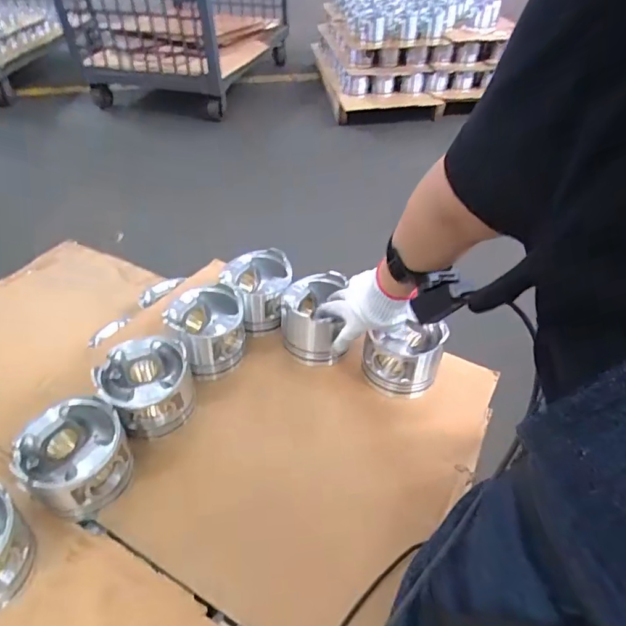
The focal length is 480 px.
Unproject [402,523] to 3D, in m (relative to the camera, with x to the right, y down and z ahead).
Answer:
(0.103, 0.244, 0.555)

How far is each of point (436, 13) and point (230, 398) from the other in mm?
2236

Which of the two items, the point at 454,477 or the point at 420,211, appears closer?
the point at 420,211

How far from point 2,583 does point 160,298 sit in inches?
19.50

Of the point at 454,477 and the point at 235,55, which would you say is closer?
the point at 454,477

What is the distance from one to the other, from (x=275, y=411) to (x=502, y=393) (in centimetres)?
35.0

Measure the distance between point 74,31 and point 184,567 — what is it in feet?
7.71

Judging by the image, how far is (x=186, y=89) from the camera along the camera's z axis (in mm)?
2227

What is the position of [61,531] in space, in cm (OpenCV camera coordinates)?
(-28.0, 24.4, 54.0)

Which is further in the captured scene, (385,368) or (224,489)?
(385,368)

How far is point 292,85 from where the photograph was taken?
2.51 meters

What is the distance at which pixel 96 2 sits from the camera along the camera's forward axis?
196.5 cm

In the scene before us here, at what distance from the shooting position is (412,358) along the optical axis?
0.63 meters

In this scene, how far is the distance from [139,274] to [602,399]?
102.8cm

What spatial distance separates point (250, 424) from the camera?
0.68 metres

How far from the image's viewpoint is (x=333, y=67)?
2.43 metres

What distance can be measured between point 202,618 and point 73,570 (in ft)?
0.49

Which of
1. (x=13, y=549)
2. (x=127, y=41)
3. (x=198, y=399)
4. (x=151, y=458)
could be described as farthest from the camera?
(x=127, y=41)

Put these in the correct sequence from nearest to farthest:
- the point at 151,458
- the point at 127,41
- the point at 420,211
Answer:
the point at 420,211
the point at 151,458
the point at 127,41

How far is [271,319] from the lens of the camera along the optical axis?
0.76 metres

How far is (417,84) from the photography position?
7.198 ft

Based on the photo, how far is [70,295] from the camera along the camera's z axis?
39.06 inches

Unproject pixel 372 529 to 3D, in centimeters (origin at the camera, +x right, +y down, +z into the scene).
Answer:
(6.8, 25.0, 55.5)
